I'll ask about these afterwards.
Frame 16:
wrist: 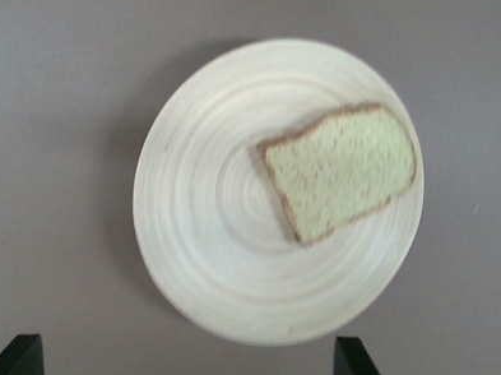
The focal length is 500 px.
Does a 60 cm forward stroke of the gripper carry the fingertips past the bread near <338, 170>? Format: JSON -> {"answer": true}
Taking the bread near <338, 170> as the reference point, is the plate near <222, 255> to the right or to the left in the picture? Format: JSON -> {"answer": "left"}
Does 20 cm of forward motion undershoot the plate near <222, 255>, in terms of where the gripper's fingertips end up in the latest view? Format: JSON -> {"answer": true}
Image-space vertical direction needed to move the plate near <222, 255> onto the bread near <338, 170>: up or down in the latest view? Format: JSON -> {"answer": "up"}
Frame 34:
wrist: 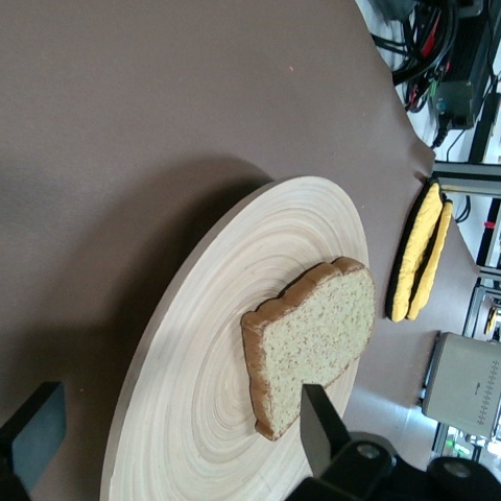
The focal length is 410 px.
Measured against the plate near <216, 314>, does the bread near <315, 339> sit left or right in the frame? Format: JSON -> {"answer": "right"}
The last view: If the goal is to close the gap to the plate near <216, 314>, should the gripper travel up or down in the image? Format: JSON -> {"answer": "up"}
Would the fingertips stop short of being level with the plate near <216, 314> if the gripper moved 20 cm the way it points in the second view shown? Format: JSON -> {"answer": false}
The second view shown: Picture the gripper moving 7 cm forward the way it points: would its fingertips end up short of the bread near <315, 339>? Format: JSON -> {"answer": true}
